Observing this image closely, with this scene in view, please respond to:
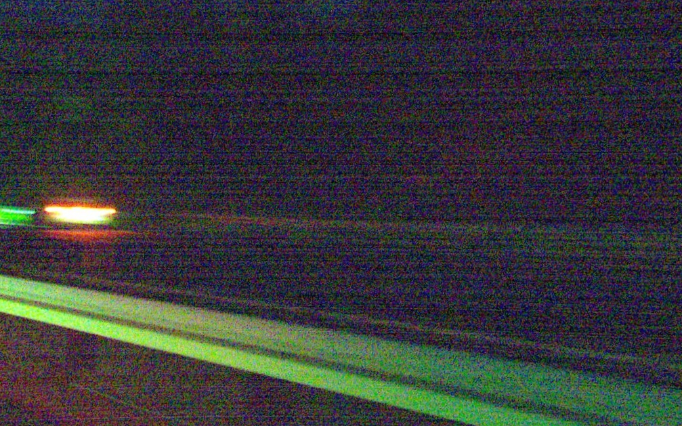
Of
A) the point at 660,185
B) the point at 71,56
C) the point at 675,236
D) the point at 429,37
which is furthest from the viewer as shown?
the point at 71,56

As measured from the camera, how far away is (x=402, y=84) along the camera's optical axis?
29.7m

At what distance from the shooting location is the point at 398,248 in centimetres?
2249

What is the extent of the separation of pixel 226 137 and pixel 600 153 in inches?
725

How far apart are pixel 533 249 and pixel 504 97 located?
6894 mm

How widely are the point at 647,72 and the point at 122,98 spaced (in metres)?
29.3

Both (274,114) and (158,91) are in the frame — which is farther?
(158,91)

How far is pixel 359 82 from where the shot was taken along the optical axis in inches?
1149

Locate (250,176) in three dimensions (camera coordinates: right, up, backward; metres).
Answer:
(-4.91, 1.91, -36.00)

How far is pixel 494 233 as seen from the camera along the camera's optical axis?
2315cm

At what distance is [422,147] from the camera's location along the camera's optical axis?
2925 cm

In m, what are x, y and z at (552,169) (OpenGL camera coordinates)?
(7.88, 1.62, -26.37)

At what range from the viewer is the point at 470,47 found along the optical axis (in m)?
27.2

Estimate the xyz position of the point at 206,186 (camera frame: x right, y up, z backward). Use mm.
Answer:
(-7684, 1429, -37775)

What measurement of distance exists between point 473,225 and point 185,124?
2021 centimetres

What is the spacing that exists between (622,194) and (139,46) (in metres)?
29.9

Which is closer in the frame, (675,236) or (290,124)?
(675,236)

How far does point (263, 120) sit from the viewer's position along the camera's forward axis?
34289 mm

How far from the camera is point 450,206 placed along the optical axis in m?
28.4

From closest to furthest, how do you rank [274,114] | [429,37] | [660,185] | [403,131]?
[660,185] → [429,37] → [403,131] → [274,114]

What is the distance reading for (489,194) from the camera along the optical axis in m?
27.8

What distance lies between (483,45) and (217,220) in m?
13.6

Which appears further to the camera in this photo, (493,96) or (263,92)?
(263,92)
